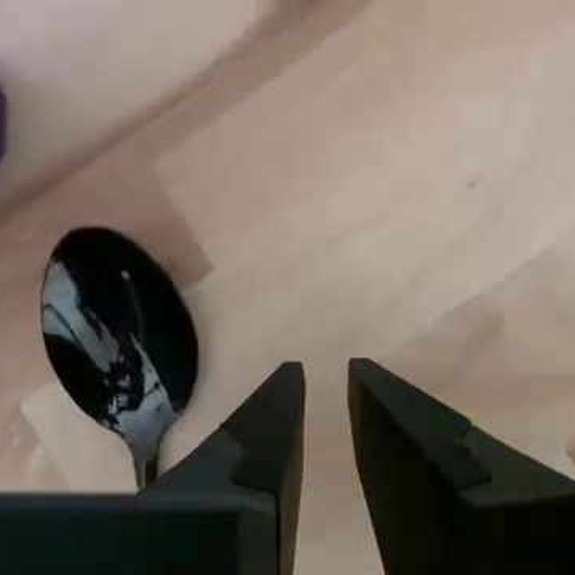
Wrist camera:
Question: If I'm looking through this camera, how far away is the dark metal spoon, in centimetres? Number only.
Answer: 12.7

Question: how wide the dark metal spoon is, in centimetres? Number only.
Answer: 3.6

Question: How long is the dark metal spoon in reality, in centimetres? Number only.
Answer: 5.2

